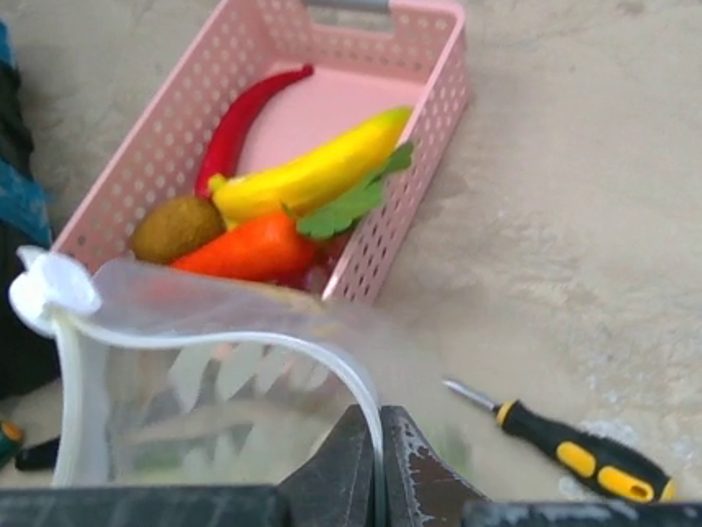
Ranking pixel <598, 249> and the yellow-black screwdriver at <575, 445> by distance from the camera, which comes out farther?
pixel <598, 249>
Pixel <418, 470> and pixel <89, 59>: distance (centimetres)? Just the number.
72.5
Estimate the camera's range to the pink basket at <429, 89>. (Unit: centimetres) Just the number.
46.8
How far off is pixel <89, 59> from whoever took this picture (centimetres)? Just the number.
72.8
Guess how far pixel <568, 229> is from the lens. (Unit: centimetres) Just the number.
48.3
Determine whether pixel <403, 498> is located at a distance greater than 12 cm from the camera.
No
